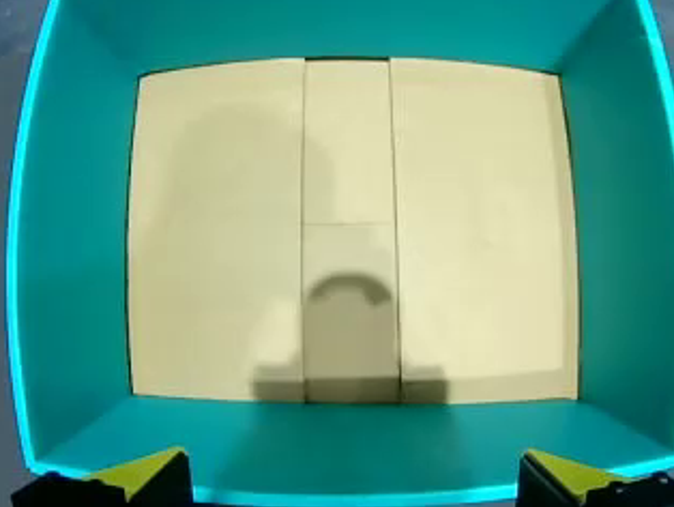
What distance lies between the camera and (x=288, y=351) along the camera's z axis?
32.2 centimetres

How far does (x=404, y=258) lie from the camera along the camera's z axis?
32.4 centimetres

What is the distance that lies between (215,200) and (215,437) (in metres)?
0.172

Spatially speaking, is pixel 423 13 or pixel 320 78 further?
pixel 320 78

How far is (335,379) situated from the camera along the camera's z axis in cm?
31.9

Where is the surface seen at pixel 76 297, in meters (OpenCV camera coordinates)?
(-0.173, 0.025, 0.265)

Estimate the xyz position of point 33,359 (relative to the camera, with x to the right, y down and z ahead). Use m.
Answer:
(-0.174, 0.055, 0.212)

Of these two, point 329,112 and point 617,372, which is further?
point 329,112

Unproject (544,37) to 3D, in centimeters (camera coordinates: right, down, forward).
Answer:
(14.8, -16.4, 28.5)

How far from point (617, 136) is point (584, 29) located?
0.087m

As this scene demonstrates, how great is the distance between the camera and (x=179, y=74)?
34.5cm

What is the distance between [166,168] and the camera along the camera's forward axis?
0.340 m

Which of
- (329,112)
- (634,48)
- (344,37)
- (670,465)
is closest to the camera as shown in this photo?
(670,465)

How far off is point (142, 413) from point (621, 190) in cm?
35.7

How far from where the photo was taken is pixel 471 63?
13.11 inches

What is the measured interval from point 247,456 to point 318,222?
17.1 cm

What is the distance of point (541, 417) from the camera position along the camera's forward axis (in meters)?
0.268

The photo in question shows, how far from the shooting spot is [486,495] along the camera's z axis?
18.0 centimetres

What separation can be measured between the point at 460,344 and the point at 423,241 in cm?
8.0

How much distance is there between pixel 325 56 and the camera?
33.8cm

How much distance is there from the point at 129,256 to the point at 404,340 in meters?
0.222

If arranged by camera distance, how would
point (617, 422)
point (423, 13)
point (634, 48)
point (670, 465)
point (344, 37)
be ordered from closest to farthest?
point (670, 465)
point (634, 48)
point (617, 422)
point (423, 13)
point (344, 37)

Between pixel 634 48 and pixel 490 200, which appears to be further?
pixel 490 200
